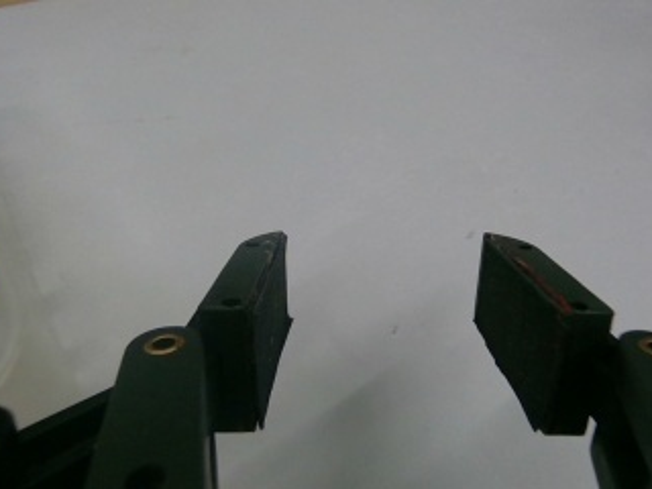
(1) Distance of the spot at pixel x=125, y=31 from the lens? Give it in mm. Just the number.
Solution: 283
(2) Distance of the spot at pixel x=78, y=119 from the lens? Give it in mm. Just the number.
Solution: 220
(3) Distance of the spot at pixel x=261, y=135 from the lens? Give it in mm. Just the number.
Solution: 213
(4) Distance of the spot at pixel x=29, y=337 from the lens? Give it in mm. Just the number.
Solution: 143
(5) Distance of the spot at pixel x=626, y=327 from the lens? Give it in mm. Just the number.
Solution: 145
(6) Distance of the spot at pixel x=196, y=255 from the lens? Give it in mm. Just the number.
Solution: 165
